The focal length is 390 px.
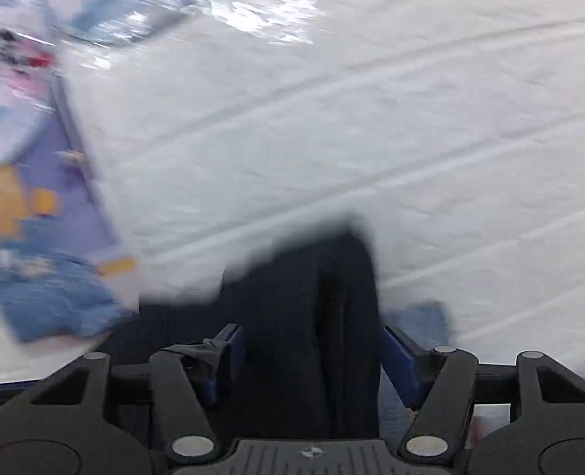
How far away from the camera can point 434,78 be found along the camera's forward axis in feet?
0.758

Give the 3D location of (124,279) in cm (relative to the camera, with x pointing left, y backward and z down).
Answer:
(13.3, -29.1, 3.3)

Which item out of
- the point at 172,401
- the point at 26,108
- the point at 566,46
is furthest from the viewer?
the point at 26,108

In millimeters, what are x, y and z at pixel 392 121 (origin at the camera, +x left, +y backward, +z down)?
(-65, -243, -75)

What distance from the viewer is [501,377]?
84 mm

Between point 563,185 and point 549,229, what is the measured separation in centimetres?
3.6

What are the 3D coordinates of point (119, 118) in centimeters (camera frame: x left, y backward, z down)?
(12.3, -25.0, -8.3)

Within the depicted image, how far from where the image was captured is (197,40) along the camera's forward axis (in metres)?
0.231

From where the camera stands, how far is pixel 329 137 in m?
0.249

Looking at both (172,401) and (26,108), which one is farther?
(26,108)

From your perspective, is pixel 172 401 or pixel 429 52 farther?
pixel 429 52

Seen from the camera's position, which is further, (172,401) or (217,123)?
(217,123)

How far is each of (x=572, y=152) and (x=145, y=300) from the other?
351 mm

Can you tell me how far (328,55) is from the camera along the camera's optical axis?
0.231 m

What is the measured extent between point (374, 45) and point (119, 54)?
0.174m

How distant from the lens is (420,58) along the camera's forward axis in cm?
22.8

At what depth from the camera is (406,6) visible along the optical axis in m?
0.216

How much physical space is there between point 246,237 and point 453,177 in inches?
5.89

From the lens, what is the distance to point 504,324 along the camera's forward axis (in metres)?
0.287

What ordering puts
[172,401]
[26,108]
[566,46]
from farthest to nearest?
[26,108] → [566,46] → [172,401]

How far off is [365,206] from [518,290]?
0.147m

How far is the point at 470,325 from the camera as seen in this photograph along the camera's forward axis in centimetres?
28.9

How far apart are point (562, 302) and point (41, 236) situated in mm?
447
